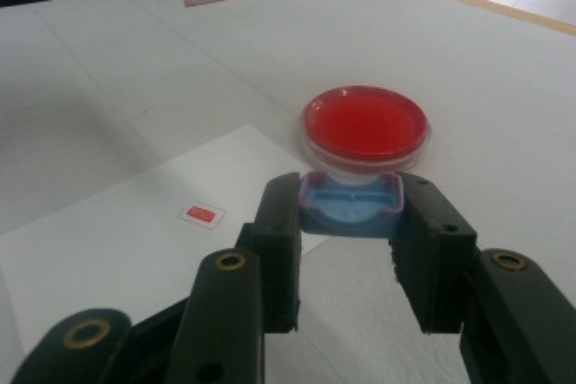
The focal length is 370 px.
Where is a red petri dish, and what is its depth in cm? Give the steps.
Location: (365, 124)
Edge pixels: (303, 129), (427, 129)
Size in pixels = 427 - 303 = 124 px
Real size ≈ 7.3 cm
Depth = focal length · real size / size in pixels = 370 · 7.3 / 124 = 21.8 cm
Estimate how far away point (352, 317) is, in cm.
14.7
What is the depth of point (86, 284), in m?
0.16
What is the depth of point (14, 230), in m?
0.18
